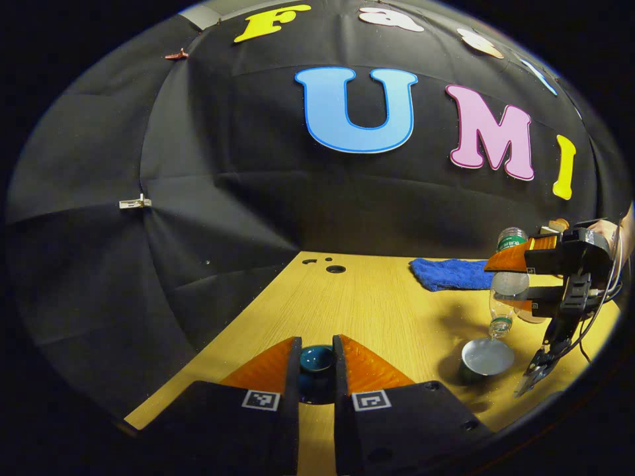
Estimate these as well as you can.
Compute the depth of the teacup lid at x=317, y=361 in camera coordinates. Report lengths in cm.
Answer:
11.4 centimetres
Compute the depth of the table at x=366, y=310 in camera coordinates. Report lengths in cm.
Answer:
37.7 centimetres
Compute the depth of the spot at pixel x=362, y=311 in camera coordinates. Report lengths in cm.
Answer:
37.2 centimetres
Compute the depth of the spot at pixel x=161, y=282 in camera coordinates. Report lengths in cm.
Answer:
48.3 centimetres
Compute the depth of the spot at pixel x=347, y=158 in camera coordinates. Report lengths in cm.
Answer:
51.6 centimetres
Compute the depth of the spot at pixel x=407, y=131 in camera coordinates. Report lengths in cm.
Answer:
44.7 centimetres
